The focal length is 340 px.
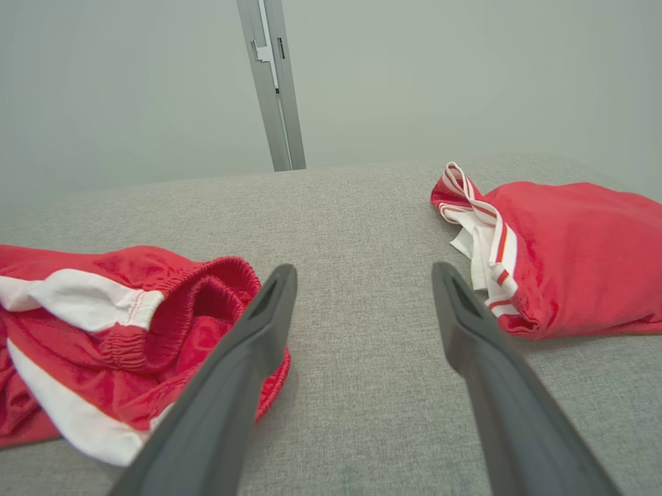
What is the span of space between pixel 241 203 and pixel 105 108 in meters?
0.463

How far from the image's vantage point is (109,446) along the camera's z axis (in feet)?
0.499

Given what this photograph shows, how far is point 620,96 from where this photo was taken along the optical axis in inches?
24.29

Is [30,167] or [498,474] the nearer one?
[498,474]

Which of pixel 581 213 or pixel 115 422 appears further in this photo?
pixel 581 213

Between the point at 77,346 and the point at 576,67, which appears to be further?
the point at 576,67

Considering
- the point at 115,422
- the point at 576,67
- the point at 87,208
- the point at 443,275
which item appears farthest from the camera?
the point at 576,67

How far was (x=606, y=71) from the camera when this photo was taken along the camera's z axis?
1.936 feet

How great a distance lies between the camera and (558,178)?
371mm

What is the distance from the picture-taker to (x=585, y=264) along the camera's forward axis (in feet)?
0.666

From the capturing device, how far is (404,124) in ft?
2.129

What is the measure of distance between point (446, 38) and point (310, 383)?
609 millimetres

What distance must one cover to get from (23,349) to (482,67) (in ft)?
2.324

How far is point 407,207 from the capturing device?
335mm

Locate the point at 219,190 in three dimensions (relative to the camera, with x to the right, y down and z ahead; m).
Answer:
(-0.127, -0.066, 0.395)

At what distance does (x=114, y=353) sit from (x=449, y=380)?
18.0 centimetres

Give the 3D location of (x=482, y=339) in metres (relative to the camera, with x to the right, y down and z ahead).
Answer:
(0.036, 0.022, 0.078)

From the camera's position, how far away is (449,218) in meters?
0.286

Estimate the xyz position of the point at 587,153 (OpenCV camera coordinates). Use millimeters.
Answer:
(556, -205, 688)

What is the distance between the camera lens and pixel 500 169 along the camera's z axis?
1.315ft

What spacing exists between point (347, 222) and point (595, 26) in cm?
62.6

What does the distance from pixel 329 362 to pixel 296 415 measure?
0.035 m

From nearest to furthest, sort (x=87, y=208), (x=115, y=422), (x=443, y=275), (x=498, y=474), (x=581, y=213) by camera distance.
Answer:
1. (x=498, y=474)
2. (x=443, y=275)
3. (x=115, y=422)
4. (x=581, y=213)
5. (x=87, y=208)
